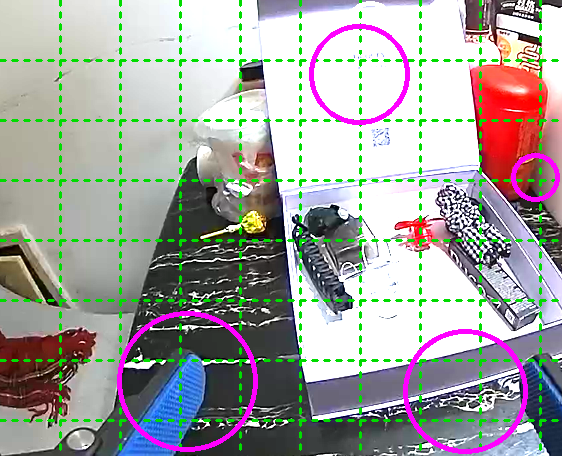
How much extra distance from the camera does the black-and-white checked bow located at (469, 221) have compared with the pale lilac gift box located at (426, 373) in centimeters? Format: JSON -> {"estimate_cm": 10.2}
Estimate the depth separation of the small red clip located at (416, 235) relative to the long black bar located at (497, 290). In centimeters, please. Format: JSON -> {"estimate_cm": 7.9}
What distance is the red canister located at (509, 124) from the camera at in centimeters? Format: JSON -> {"estimate_cm": 37.9}
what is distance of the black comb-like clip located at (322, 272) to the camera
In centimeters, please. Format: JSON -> {"estimate_cm": 36.2}
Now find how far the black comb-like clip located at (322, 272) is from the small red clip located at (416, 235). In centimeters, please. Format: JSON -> {"estimate_cm": 11.3}
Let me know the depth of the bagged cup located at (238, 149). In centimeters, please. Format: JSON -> {"estimate_cm": 42.9}
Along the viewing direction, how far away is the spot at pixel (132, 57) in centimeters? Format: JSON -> {"estimate_cm": 56.8}
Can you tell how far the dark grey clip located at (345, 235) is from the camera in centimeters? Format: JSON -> {"estimate_cm": 38.8}
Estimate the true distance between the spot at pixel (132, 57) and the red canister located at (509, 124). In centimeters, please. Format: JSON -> {"estimate_cm": 54.1}
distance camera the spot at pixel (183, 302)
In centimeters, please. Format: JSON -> {"estimate_cm": 40.7}
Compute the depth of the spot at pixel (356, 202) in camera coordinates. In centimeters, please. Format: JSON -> {"estimate_cm": 43.1}
